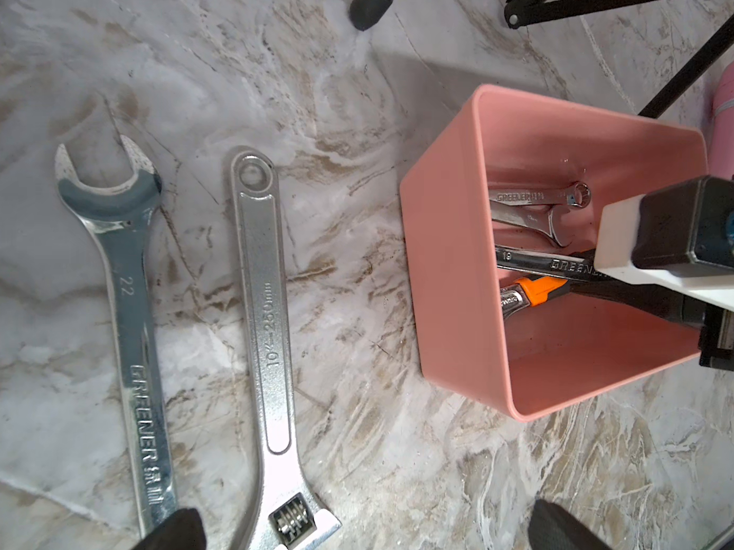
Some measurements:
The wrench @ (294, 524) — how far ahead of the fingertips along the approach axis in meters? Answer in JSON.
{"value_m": 0.064}
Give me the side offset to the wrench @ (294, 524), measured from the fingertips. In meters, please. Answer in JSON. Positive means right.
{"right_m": -0.040}
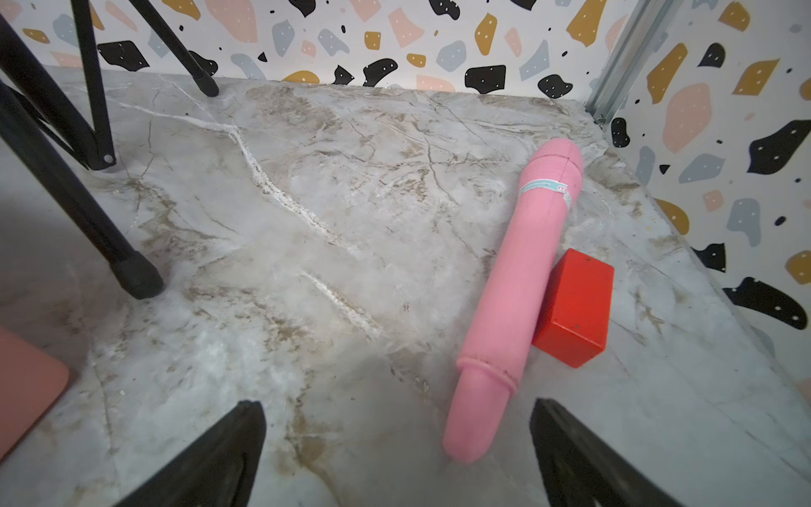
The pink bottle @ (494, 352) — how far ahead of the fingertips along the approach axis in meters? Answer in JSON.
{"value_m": 0.042}
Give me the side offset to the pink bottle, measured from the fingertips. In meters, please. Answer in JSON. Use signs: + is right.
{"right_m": 0.045}
